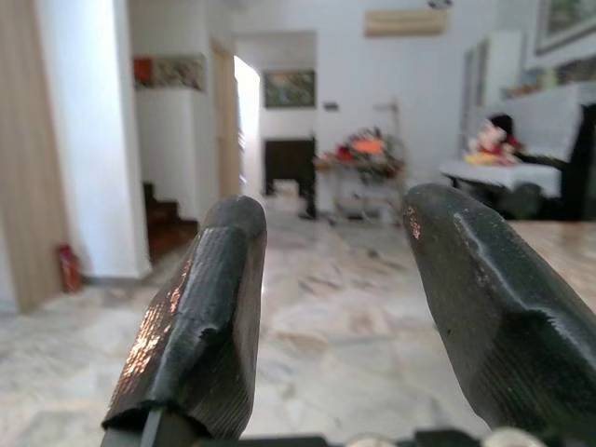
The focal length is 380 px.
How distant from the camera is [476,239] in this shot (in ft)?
0.221

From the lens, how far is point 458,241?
0.234 ft
